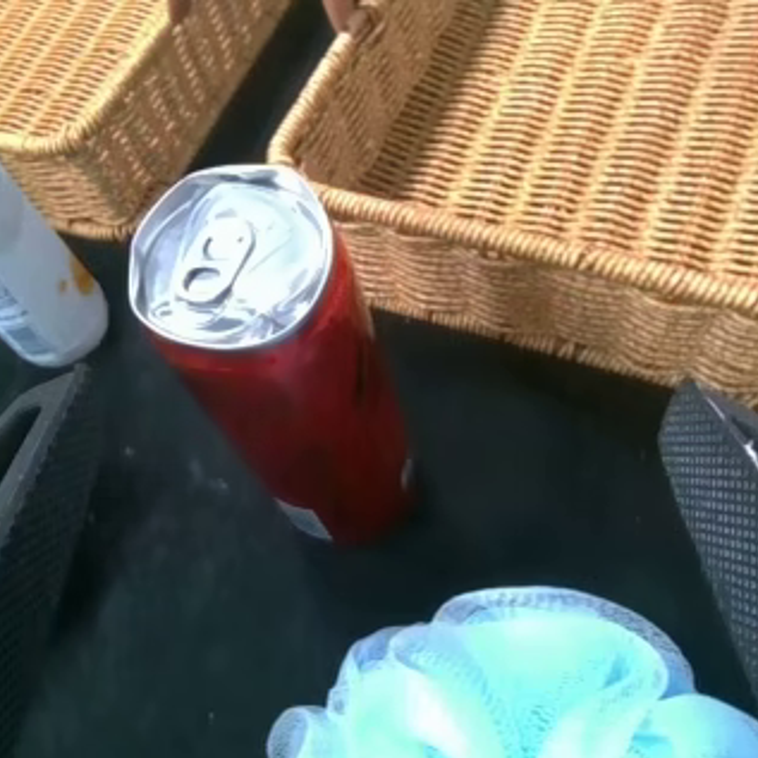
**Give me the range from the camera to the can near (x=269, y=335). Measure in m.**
That's 0.178 metres.

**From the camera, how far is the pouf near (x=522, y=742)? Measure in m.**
I'd estimate 0.168 metres.

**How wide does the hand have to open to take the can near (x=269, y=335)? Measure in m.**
Best guess: 0.049 metres.

